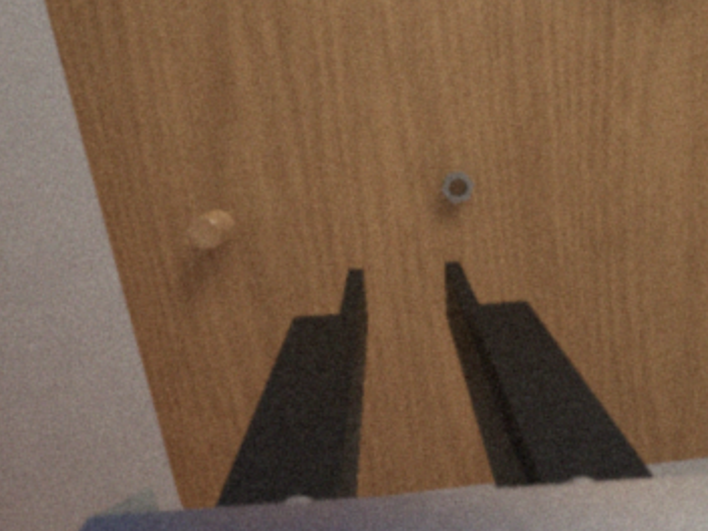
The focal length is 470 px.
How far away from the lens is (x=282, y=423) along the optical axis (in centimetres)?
8.8

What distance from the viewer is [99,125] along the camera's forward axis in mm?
270

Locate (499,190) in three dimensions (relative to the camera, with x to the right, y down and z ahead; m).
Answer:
(0.085, -0.044, 0.264)

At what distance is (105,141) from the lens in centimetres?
27.2

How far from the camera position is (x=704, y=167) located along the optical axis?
252 mm

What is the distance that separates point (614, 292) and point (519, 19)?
16.9cm

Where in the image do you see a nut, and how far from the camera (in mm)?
(467, 186), 256 mm

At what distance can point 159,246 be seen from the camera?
287 mm

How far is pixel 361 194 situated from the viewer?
0.886 ft

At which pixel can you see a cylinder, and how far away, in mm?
(210, 230), 257 mm

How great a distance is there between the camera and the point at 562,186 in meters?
0.260

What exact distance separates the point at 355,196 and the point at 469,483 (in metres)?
0.208

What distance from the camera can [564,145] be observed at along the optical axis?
254mm

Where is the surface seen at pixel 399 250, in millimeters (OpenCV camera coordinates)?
(28, -10, 278)
